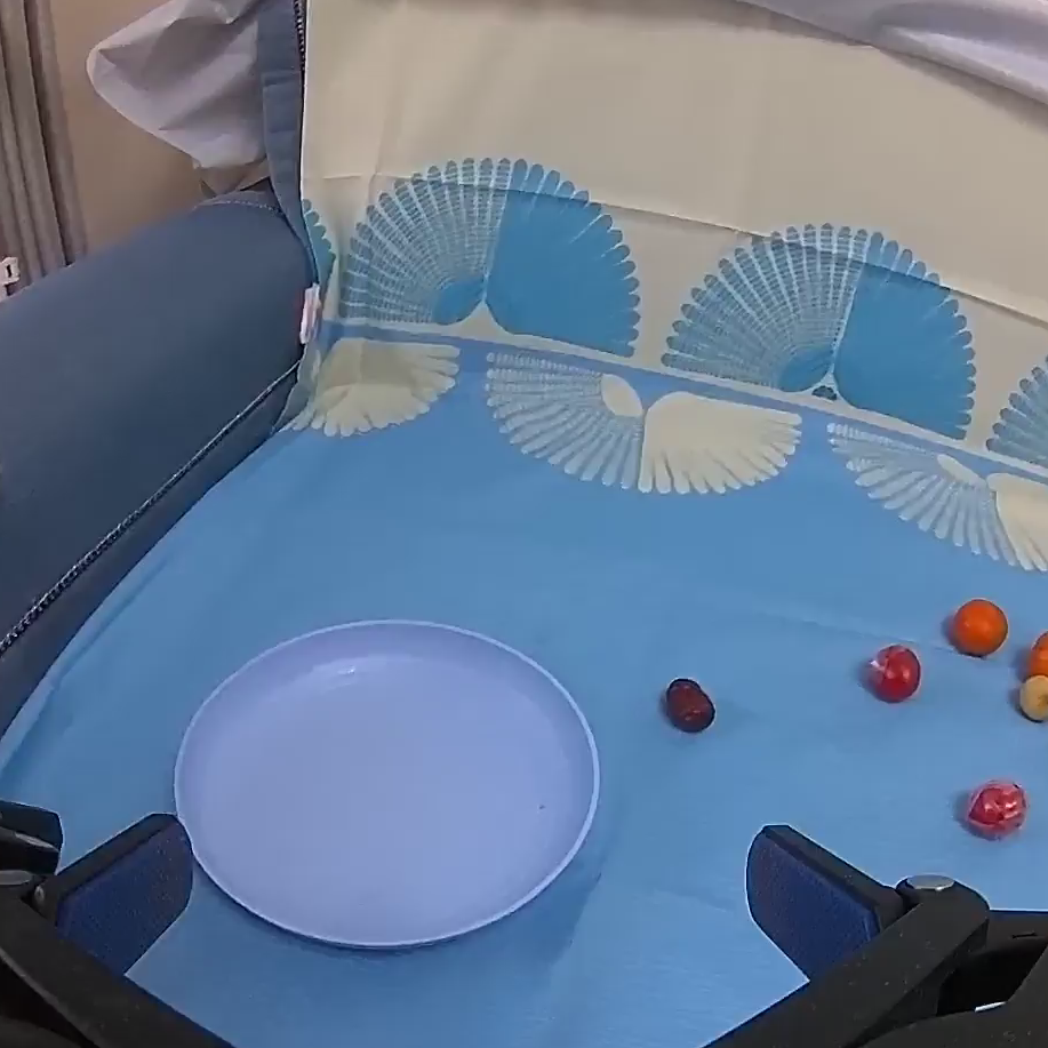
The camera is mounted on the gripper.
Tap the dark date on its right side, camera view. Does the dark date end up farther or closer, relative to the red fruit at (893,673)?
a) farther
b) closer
a
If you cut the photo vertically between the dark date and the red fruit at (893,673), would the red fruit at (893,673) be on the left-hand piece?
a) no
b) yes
a
